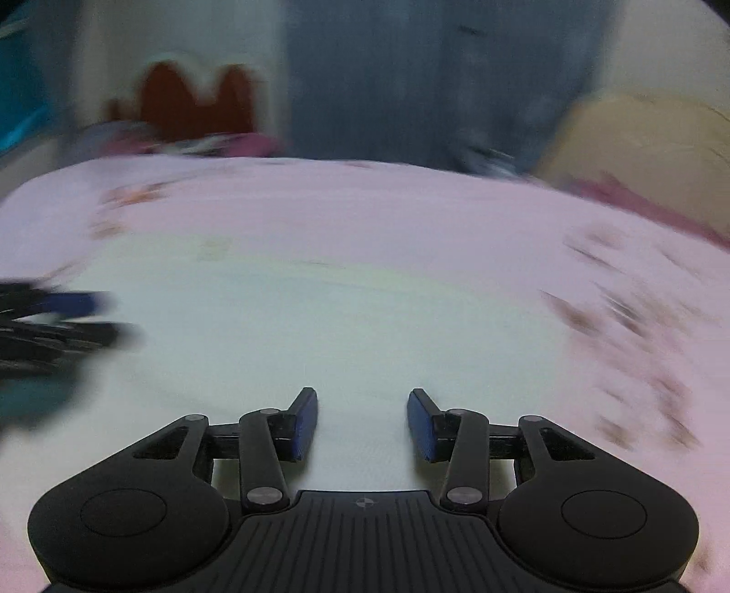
The spot at x=106, y=145 is more remote from the camera than the spot at x=497, y=286 by 0.999 meters.
The spot at x=341, y=90 is more remote from the camera than the spot at x=388, y=292 by 0.998 meters.
The range from the camera to the spot at x=449, y=113 is 1.187 meters.
From where the picture was taken, the spot at x=452, y=91 is about 1.119 meters away.
The spot at x=632, y=146 appears at a camera distance of 0.981 meters.
Going straight from the spot at x=449, y=113 to the spot at x=341, y=90 covers 0.472 meters.
